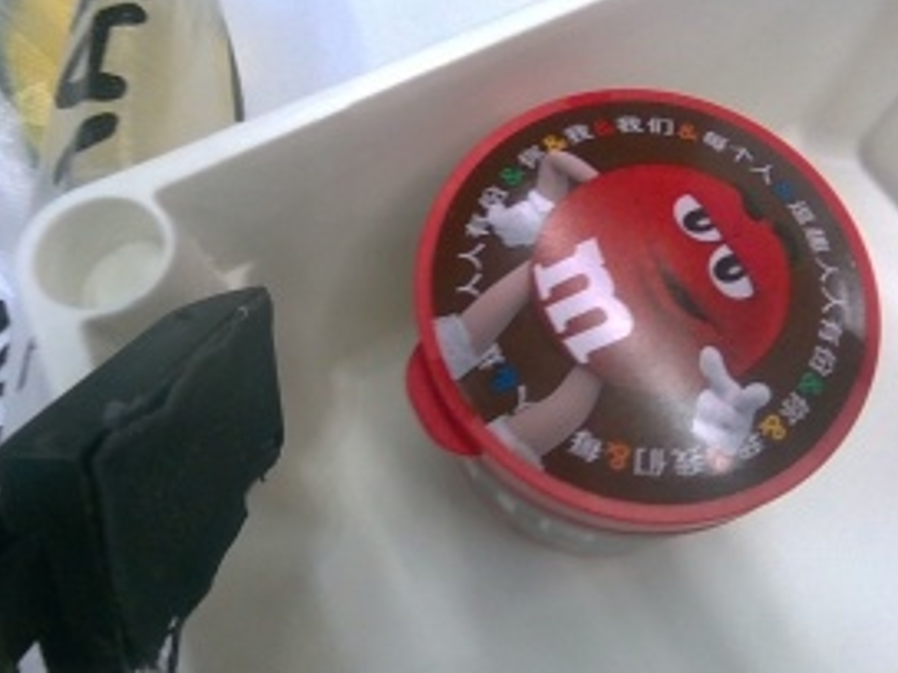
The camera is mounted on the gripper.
Given a maximum jaw aperture of 4 inches, is the cartoon lid narrow enough to be grasped between the jaws?
(A) Yes
(B) No
Answer: A
Which lateral direction should the cartoon lid be displaced in so that it is horizontally centred in the frame, the camera remaining stationary?
(A) right
(B) left
Answer: B
